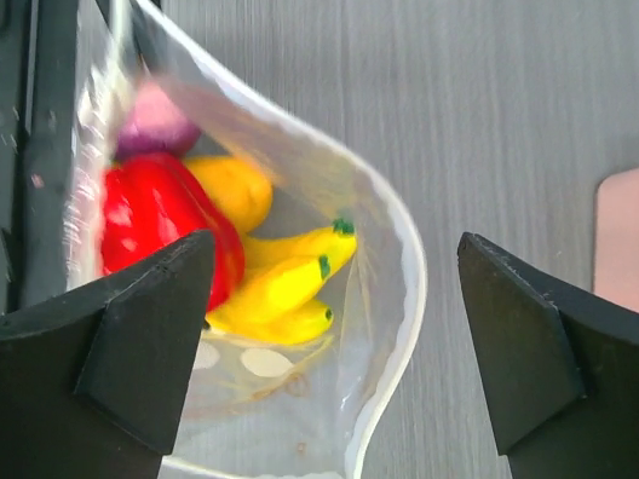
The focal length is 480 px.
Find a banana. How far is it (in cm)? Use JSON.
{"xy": [310, 321], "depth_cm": 30.2}
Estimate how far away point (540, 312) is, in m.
0.089
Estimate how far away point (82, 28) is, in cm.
39.6
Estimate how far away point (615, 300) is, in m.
0.422
